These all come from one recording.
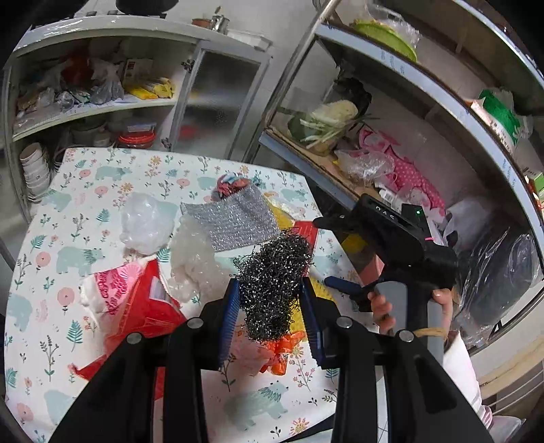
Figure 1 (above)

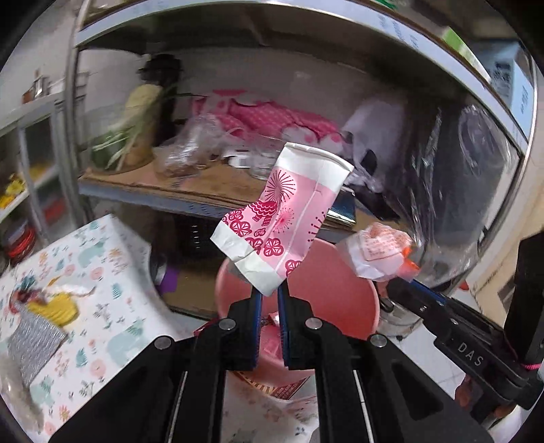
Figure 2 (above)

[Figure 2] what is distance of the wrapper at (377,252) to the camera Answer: Approximately 14.5 cm.
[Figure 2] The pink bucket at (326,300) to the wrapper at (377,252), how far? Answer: Roughly 24.3 cm.
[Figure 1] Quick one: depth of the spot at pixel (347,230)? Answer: Roughly 21.2 cm.
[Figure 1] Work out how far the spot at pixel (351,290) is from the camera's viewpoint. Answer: 26.6 cm from the camera.
